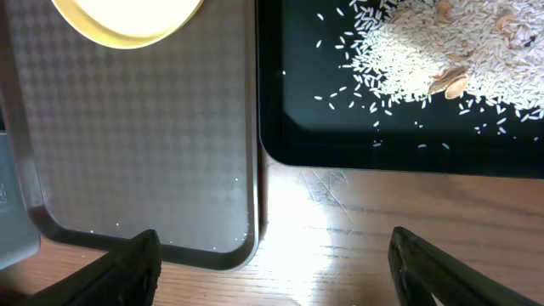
camera to the black tray near (341, 139) distance pls
Give it in cm. Format: JSON
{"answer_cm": 23.6}
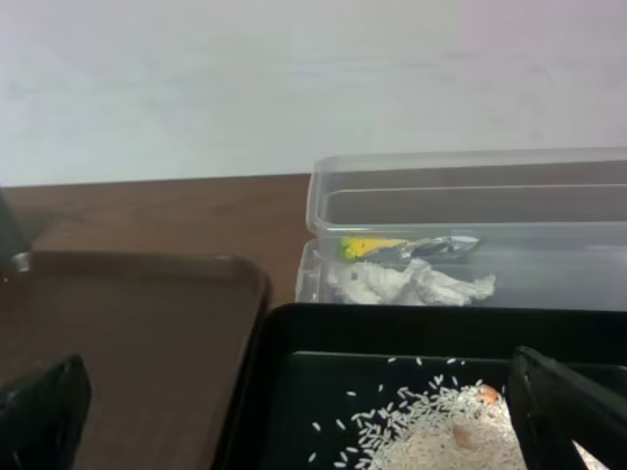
camera to the white tissue near (417, 283) distance pls
Give it in cm. Format: JSON
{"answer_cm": 31.6}
